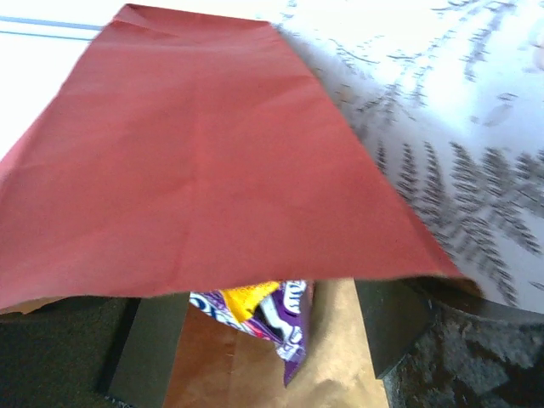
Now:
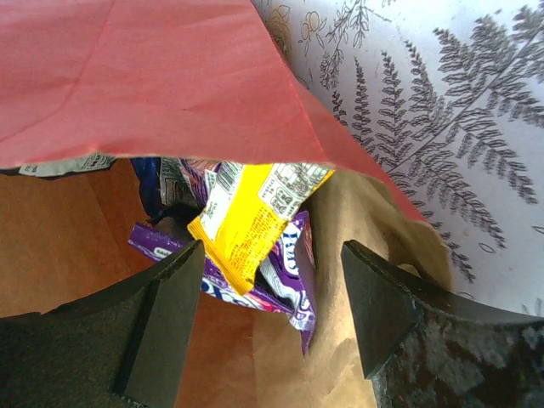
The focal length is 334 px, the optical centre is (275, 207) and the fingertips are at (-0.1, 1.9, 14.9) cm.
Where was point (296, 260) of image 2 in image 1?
[299, 301]
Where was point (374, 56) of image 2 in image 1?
[396, 143]
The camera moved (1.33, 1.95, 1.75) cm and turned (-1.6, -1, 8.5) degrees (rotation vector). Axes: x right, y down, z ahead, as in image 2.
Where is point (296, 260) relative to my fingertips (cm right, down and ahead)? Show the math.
Same point in image 1: (299, 301)
Lens distortion: small
Corrected for the turn = (299, 301) rotated by (1.6, 1, -8.5) degrees = (318, 286)
Parallax in y = 286 − 260 = 26 px
Pixels from centre = 286 − 207 = 79 px
Depth = (focal length × move down − pixels from centre × move ahead) / parallax = (334 × 1.95 − 79 × 1.75) / 26 = (651.3 − 138.25) / 26 = 513.05 / 26 = 19.7 cm
Right of the camera = (x − centre x) × depth / focal length = (296 − 275) × 19.7 / 334 = 1.2 cm
Down from the camera = (y − centre y) × depth / focal length = (260 − 207) × 19.7 / 334 = 3.1 cm
From the fingertips = (right, down, depth) − fingertips = (1.2, 3.1, 19.7) − (-0.1, 1.9, 14.9) = (1.3, 1.2, 4.8) cm
Between the fingers? no
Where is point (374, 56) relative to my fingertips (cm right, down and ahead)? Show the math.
Same point in image 1: (396, 143)
Lens distortion: small
Corrected for the turn = (396, 143) rotated by (1.6, 1, -8.5) degrees = (392, 115)
Parallax in y = 115 − 56 = 59 px
Pixels from centre = 115 − 207 = -92 px
Depth = (focal length × move down − pixels from centre × move ahead) / parallax = (334 × 1.95 − (-92) × 1.75) / 59 = (651.3 − (-161)) / 59 = 812.3 / 59 = 13.8 cm
Right of the camera = (x − centre x) × depth / focal length = (374 − 275) × 13.8 / 334 = 4.1 cm
Down from the camera = (y − centre y) × depth / focal length = (56 − 207) × 13.8 / 334 = -6.2 cm
From the fingertips = (right, down, depth) − fingertips = (4.1, -6.2, 13.8) − (-0.1, 1.9, 14.9) = (4.2, -8.1, -1.1) cm
Between the fingers? no
